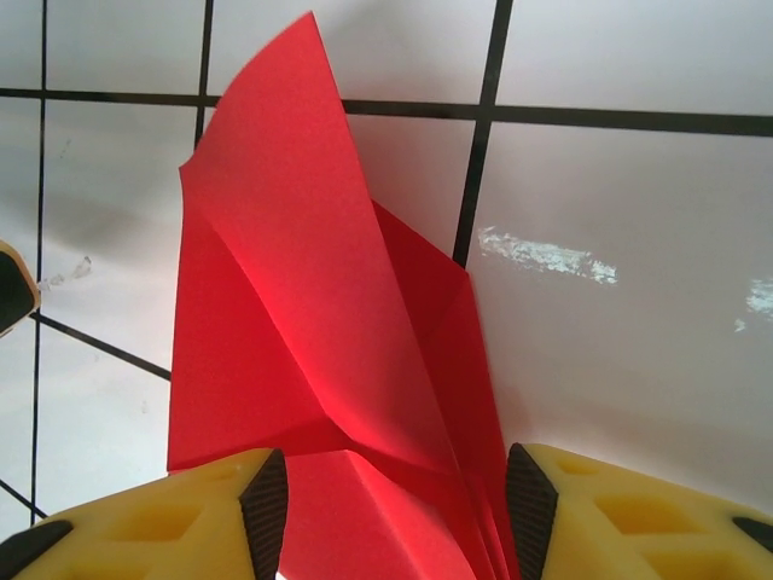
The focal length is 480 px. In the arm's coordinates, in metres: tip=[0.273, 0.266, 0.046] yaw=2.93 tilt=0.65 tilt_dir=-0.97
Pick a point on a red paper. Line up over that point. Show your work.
Red paper: at (329, 343)
Spot straight below the gripper: (437, 440)
Error right in the picture ≈ -0.027 m
Error up in the picture ≈ 0.022 m
Picture right, in the arm's axes = (cos(yaw), sin(yaw)) = (cos(2.93), sin(2.93)) = (-0.978, 0.210)
Picture up, in the arm's axes = (-sin(yaw), cos(yaw)) = (-0.210, -0.978)
Move = error right · picture right + error up · picture up = -0.027 · (-0.978, 0.210) + 0.022 · (-0.210, -0.978) = (0.022, -0.027) m
New position = tip + move = (0.273, 0.266) + (0.022, -0.027) = (0.295, 0.239) m
Distance to move = √(0.022² + (-0.027)²) = 0.035 m
Already lined up (within 0.02 m)? 0.035 ≥ 0.02, so no
